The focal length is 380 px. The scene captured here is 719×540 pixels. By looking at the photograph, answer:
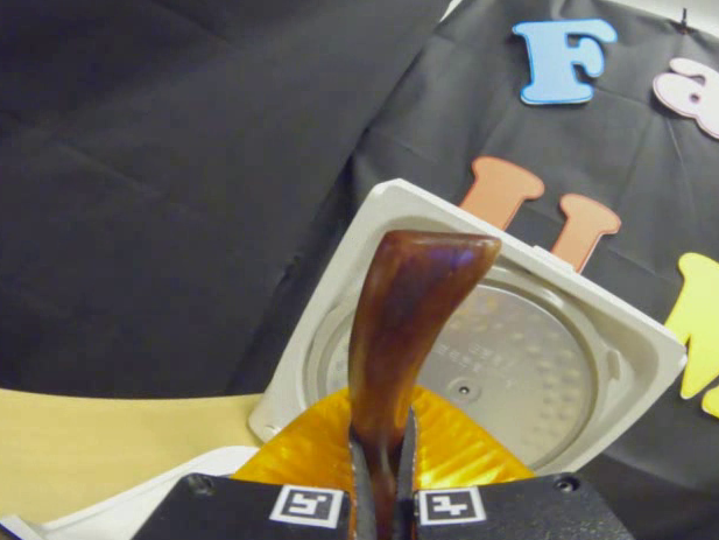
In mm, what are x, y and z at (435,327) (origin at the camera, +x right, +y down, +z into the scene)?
(17, 15, 83)

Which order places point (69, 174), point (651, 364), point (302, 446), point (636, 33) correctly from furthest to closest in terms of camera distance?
point (636, 33) > point (69, 174) > point (651, 364) > point (302, 446)

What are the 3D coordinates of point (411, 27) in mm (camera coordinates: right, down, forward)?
(115, -629, 685)

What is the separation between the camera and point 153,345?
27.48 inches

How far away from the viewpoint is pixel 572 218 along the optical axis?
0.600 m

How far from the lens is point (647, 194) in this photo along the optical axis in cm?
54.1

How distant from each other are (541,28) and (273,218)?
0.835 metres

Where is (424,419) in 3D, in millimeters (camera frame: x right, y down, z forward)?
(20, 54, 109)

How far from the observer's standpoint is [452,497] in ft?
0.208

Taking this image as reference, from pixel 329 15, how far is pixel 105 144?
20.13 inches

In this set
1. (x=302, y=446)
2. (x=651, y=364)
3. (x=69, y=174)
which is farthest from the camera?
(x=69, y=174)

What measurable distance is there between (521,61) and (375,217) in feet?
2.660

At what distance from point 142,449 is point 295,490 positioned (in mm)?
403

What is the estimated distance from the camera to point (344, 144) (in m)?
0.739

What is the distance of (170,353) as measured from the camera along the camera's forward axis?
2.381 feet

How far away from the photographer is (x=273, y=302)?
2.584ft

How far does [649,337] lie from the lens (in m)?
0.149

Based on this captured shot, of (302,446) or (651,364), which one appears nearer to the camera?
(302,446)

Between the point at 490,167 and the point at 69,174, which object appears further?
the point at 490,167

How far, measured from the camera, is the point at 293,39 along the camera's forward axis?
1.889 ft

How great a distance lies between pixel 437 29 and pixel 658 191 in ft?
2.254

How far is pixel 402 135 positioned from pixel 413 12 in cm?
36.1

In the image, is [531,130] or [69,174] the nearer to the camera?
[69,174]
